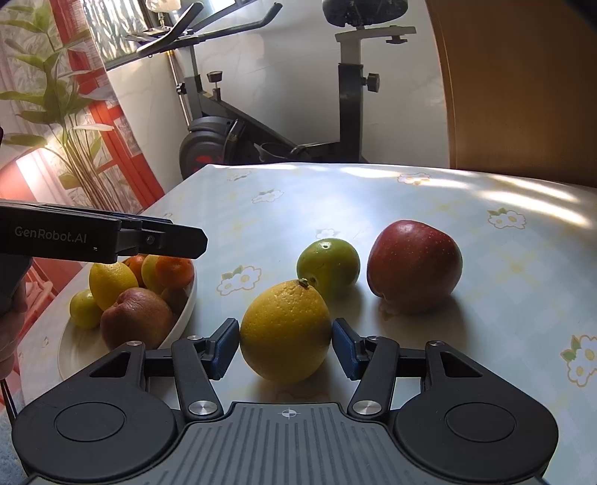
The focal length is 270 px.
[request] quick q: pixel column 369, row 231 farther from cam than pixel column 146, row 431?
[reply] Yes
[request] quick q: pixel column 363, row 340 farther from cam than pixel column 69, row 401?
[reply] Yes
[request] quick q: pixel column 189, row 375 farther from cam than pixel column 187, row 310?
[reply] No
[request] Is the gap between the camera and pixel column 299, row 183 smaller than 30 in?
[reply] Yes
[request] Based on this photo, what's the distance between pixel column 69, row 401 and pixel column 299, row 183? Measure in inches. Reply in plain English.
[reply] Close to 15.2 in.
[request] Estimate the distance that separates pixel column 189, row 375 and pixel column 187, row 310. Measure in inches. Reply in plain English.
[reply] Straight line: 6.3 in.
